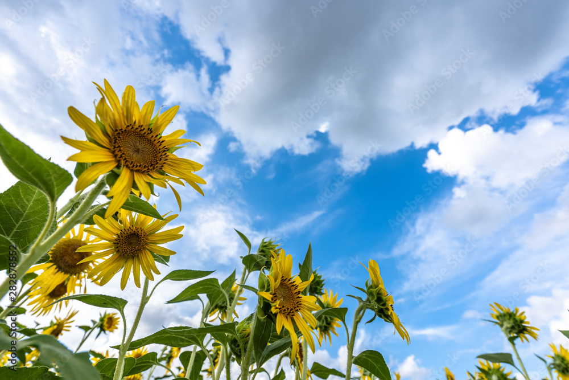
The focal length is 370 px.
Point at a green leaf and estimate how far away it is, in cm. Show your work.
Position in the image: (182, 335)
Endpoints: (112, 347), (234, 327)
Apparent size = sqrt((234 - 112)^2 + (347 - 327)^2) = 124 px
Actual size: about 15.4 cm
Distance = focal length * actual size / apparent size = 370 * 15.4 / 124 = 46.0 cm
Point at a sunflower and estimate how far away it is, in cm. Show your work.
Position in the image: (131, 147)
Endpoints: (68, 110), (202, 192)
Apparent size = sqrt((202 - 68)^2 + (192 - 110)^2) = 157 px
Actual size: about 17.8 cm
Distance = focal length * actual size / apparent size = 370 * 17.8 / 157 = 41.9 cm
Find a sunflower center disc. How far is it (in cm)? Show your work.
Position in the image: (139, 148)
Endpoints: (113, 136), (165, 162)
Apparent size = sqrt((165 - 113)^2 + (162 - 136)^2) = 58 px
Actual size: about 6.6 cm
Distance = focal length * actual size / apparent size = 370 * 6.6 / 58 = 42.1 cm
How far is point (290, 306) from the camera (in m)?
0.520
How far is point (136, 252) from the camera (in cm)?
56.0
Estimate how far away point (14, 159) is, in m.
0.322
